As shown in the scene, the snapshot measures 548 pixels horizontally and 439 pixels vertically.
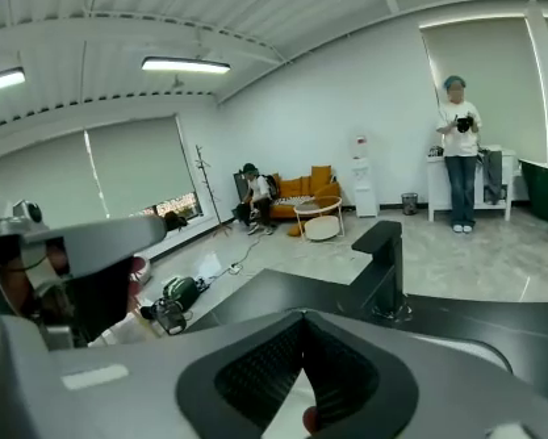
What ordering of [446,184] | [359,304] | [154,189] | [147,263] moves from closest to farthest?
[359,304], [446,184], [147,263], [154,189]

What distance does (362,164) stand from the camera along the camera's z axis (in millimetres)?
2299

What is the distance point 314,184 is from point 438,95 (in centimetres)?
209.5

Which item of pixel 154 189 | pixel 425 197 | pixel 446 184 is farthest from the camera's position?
pixel 154 189

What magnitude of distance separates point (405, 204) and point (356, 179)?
717 millimetres

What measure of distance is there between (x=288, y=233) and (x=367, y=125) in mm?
1813

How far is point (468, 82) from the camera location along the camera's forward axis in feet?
4.234

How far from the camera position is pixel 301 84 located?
2627 millimetres

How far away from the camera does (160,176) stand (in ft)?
10.974

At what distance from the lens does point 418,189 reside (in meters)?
2.141

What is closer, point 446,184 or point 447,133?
point 447,133

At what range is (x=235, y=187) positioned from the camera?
4240 mm

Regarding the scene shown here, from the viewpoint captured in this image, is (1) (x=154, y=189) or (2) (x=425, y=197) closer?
(2) (x=425, y=197)

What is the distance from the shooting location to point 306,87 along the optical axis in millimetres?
2596

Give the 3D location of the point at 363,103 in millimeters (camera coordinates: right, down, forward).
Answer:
(1133, -1544, 2188)

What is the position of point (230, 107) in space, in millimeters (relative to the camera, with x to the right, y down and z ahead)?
(-932, -2256, 3698)

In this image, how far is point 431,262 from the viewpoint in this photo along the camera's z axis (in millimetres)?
1264

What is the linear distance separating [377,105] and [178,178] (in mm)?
3515

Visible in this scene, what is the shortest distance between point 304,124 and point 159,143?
8.373 ft

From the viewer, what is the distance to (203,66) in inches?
75.65

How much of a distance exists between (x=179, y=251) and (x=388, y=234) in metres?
3.547

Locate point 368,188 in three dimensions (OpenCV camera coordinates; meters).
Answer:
(1.222, -0.404, 2.355)

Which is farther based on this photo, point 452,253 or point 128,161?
point 128,161
